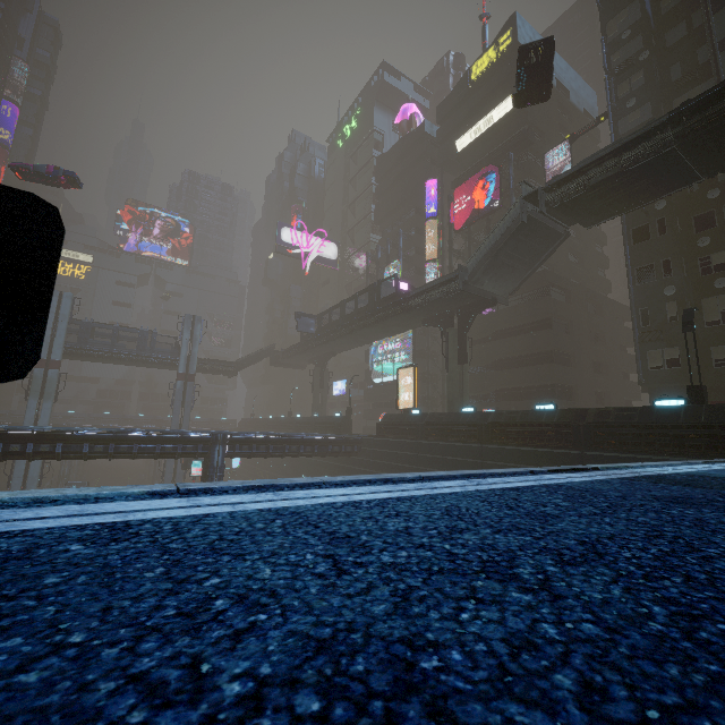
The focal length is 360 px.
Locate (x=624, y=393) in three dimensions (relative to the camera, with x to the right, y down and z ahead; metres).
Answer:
(26.88, 3.19, 37.16)

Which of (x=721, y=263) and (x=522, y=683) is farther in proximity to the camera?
(x=721, y=263)

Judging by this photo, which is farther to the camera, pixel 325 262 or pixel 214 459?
pixel 325 262

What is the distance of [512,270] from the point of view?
26.7m

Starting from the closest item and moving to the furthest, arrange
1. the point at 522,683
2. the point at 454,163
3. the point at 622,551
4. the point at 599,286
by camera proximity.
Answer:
the point at 522,683, the point at 622,551, the point at 599,286, the point at 454,163

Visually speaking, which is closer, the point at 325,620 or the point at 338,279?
the point at 325,620

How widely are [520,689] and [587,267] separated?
46983 mm

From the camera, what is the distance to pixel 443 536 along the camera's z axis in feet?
5.95

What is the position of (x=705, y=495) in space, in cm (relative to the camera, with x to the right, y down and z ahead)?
(328, 127, 347)

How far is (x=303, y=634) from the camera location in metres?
0.91

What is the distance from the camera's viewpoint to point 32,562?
1310 mm

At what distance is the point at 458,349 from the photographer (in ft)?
98.5

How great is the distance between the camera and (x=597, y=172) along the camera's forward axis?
63.7ft

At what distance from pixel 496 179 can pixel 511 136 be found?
5376mm

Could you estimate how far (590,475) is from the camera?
499 centimetres

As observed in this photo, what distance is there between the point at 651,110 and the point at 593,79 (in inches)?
2962

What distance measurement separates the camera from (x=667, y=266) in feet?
78.5

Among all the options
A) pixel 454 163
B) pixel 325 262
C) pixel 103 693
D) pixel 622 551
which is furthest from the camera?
pixel 325 262

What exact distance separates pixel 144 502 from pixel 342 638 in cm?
201

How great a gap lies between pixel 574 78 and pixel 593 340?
33.8 m

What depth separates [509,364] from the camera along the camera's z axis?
3553 cm

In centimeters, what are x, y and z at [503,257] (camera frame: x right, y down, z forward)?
(991, -736, 2547)

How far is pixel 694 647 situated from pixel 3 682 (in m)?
1.56
